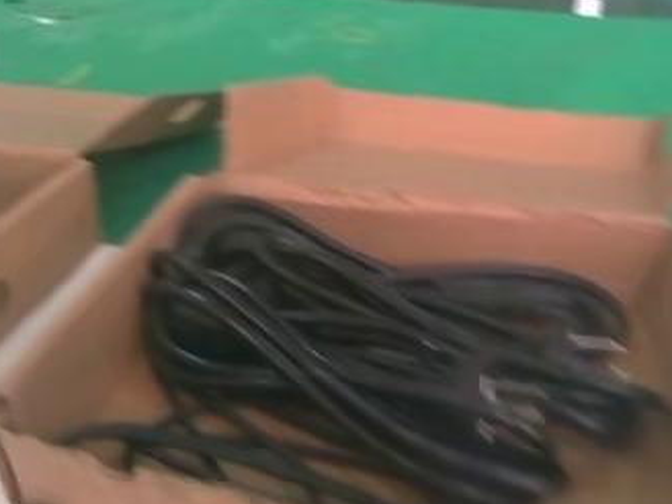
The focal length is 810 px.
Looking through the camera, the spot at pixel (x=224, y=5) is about 868 mm away.
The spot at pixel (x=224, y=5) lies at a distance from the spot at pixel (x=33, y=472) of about 682 mm.
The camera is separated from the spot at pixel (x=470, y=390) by 284 mm.
